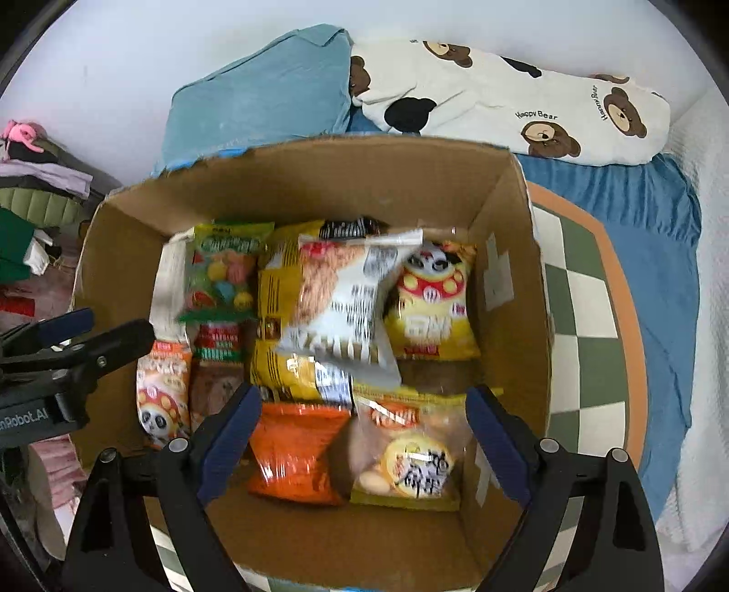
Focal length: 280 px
### If I'm looking through this camera, how far away is the spot at pixel 386,493?
approx. 0.181m

### How far does the spot at pixel 386,493 sit from the spot at pixel 448,97?
approx. 0.790m

### Which lies at a shorter distance from the camera: the spot at pixel 436,188 or the spot at pixel 448,97?
the spot at pixel 436,188

### Calculate the distance from the spot at pixel 392,509 to the spot at pixel 436,188.
approx. 0.245m

### Compute the depth of the spot at pixel 413,307 in camera coordinates.
approx. 0.175m

### Roughly how far is the spot at pixel 210,378 from the spot at pixel 177,426 in the actual scene?
approx. 0.063m

